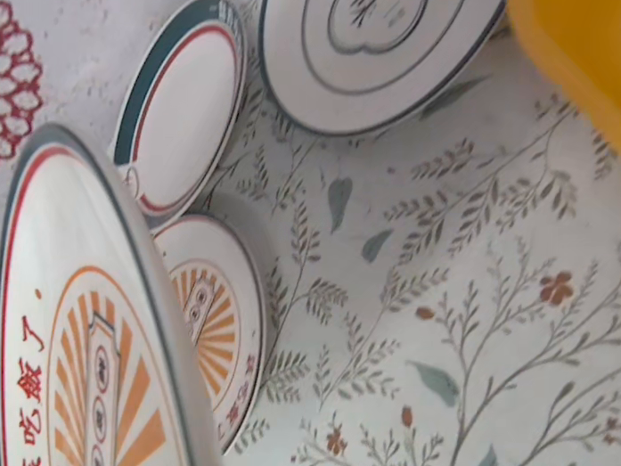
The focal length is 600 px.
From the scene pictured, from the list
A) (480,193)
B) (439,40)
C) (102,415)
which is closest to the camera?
(102,415)

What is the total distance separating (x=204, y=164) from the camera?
1.478 feet

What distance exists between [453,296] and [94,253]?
20.8 cm

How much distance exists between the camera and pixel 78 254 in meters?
0.15

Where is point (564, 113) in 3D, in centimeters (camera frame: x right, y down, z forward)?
(11.3, -4.9, 29.4)

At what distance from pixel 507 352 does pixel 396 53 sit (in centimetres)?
16.9

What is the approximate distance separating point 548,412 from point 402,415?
0.07m

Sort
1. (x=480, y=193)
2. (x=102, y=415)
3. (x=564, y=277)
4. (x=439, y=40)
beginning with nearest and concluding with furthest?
1. (x=102, y=415)
2. (x=564, y=277)
3. (x=480, y=193)
4. (x=439, y=40)

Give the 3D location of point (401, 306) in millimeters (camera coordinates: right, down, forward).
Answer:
(47, 39, 326)

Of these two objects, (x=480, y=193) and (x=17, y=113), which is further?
(x=17, y=113)

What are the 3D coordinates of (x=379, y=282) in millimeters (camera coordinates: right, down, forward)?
(37, 27, 338)

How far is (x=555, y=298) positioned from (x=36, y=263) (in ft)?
0.72

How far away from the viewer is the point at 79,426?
0.16m

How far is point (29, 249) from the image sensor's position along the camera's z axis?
16.9cm

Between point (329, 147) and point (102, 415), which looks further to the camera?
point (329, 147)

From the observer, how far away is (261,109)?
0.43 m

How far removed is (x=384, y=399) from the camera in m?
0.32

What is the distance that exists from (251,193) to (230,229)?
32mm

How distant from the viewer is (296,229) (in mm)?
387

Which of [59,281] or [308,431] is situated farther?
[308,431]

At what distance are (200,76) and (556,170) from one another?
284 millimetres

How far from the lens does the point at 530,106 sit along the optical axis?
306 millimetres

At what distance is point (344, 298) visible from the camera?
0.35 metres
